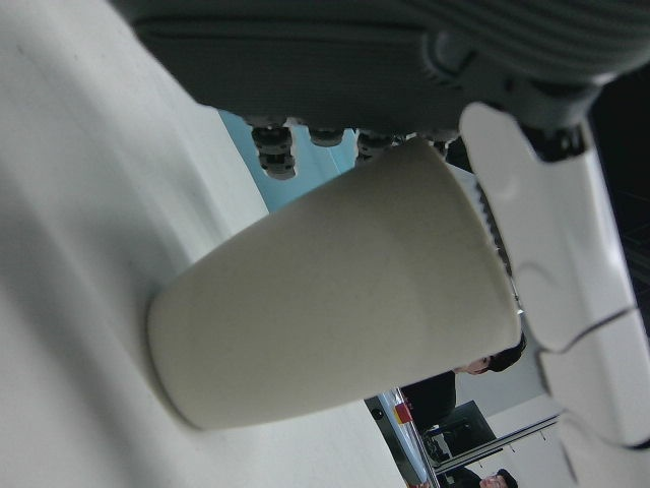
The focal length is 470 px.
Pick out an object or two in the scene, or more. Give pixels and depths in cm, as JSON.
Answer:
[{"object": "cup", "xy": [336, 295], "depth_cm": 10.2}]

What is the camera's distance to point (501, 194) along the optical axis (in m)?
0.077

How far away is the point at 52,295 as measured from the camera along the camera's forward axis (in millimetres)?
88

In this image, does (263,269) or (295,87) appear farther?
(263,269)

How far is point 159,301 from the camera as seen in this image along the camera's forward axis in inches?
4.84

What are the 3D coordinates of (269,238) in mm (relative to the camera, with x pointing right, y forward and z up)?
(-14, 114, 1)

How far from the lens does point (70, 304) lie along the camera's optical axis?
92 mm

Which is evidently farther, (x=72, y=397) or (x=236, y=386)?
(x=236, y=386)

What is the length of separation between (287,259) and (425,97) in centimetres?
4.6

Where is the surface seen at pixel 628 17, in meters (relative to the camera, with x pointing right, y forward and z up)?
(0.036, 0.056, 0.027)

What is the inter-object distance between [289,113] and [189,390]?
0.068 m

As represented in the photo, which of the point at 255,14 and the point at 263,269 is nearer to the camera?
the point at 255,14

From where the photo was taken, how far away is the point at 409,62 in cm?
7.6

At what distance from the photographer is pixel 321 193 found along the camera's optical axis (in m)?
0.116

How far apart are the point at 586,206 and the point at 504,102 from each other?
20 millimetres

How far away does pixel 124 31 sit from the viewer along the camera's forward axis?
216 mm

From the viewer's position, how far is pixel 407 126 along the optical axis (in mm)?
97

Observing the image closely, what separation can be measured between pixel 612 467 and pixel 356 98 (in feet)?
0.263
